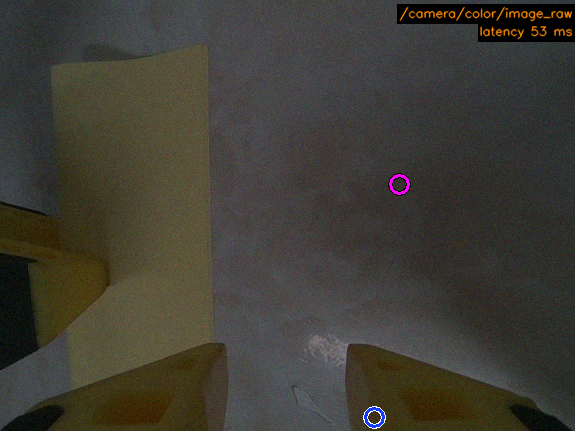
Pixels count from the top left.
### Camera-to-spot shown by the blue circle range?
6.9cm

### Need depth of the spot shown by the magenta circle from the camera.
10.9cm

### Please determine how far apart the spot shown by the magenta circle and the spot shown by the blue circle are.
6.0cm

